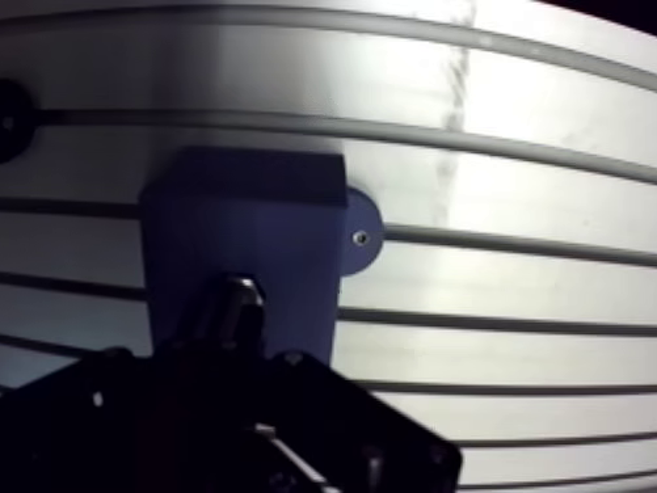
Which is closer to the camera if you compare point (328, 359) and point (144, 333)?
point (328, 359)
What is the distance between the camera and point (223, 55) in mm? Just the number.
213
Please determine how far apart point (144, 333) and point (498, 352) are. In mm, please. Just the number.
209
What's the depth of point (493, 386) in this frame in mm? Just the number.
296
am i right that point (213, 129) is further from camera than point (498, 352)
no
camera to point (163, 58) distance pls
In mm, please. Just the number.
213
